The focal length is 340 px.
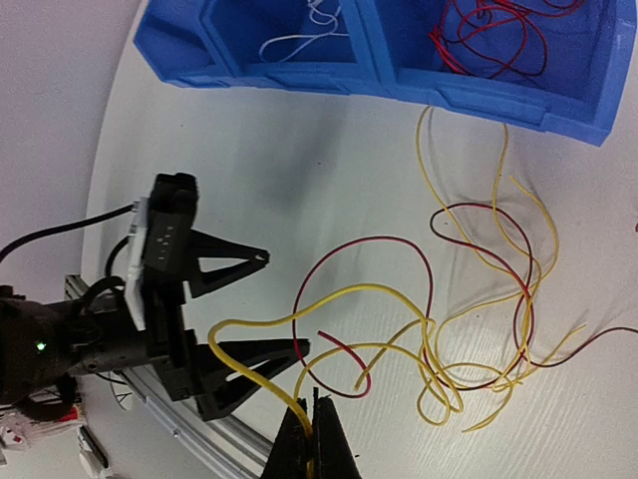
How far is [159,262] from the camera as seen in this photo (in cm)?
17.9

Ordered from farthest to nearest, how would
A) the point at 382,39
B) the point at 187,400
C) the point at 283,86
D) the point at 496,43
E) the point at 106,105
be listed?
the point at 106,105, the point at 187,400, the point at 283,86, the point at 496,43, the point at 382,39

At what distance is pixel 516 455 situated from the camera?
0.197m

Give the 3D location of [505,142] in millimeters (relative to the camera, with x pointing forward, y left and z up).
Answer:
(216, -141, 71)

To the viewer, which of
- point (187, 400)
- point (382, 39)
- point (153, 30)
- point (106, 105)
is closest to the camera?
point (382, 39)

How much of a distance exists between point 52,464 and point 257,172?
3.254 ft

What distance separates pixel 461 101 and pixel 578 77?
0.337 ft

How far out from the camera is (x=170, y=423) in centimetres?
41.3

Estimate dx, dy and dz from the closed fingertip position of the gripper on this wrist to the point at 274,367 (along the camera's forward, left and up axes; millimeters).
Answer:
(126, 25, -34)

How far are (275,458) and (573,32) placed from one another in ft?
1.030

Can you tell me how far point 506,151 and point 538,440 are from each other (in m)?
0.219

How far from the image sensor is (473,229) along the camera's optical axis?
23.0cm

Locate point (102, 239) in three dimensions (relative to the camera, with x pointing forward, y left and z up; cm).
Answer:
(57.3, 40.2, 0.2)

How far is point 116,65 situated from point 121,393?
2.246 feet

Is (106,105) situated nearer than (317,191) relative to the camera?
No

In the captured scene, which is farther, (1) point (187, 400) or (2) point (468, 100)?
(1) point (187, 400)

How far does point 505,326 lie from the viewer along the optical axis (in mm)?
213

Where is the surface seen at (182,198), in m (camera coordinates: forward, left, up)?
(0.170, 0.067, 0.022)

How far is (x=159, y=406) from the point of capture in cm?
43.1

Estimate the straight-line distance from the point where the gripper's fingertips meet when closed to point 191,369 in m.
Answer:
0.124

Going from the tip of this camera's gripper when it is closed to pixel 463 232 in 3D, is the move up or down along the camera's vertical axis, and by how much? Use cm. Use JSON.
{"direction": "up", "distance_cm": 5.8}

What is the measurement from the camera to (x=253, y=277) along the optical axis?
13.59 inches

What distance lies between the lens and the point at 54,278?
60.8 centimetres

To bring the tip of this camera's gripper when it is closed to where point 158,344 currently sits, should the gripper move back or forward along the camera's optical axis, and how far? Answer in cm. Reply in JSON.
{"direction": "forward", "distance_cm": 9.1}

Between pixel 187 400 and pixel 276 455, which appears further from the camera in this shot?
pixel 187 400

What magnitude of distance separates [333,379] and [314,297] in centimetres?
7.7

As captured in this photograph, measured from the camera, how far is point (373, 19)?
0.171 meters
